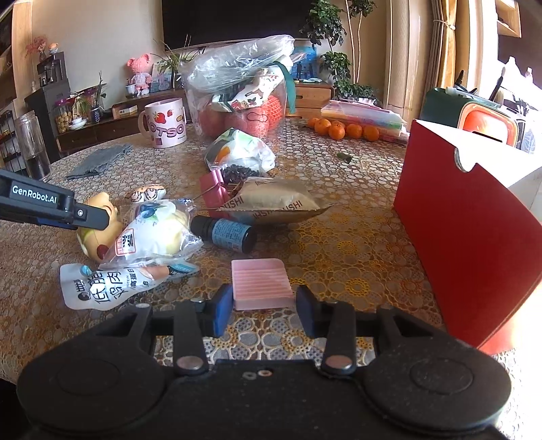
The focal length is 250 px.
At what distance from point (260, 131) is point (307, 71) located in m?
1.602

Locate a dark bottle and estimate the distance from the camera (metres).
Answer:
(224, 234), 0.213 metres

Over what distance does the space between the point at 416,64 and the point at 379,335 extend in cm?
179.8

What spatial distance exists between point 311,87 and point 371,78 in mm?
495

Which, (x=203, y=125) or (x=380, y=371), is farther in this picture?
(x=203, y=125)

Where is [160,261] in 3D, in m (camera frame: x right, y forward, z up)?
(-0.082, 0.184, -0.023)

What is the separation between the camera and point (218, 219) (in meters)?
0.226

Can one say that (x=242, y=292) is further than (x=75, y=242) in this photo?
No

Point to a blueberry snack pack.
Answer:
(152,230)

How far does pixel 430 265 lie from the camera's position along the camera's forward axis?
0.186m

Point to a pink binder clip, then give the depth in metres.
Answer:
[213, 191], 0.238 metres

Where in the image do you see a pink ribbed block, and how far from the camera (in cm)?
(261, 284), 14.3 cm

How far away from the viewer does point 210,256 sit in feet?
0.735

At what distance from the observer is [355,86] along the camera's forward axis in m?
1.427

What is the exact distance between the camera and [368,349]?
5.71 inches

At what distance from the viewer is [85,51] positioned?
58.48 inches

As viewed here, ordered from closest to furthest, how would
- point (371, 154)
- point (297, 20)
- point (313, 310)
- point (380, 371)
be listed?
point (380, 371), point (313, 310), point (371, 154), point (297, 20)

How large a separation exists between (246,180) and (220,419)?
0.680ft

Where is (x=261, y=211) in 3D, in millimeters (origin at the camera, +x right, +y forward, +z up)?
(-4, 210, 16)

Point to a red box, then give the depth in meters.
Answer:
(467, 237), 0.135 meters

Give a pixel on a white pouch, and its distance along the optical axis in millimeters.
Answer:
(102,284), 144 millimeters

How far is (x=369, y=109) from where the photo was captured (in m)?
0.521

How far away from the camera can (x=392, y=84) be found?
1.352 m
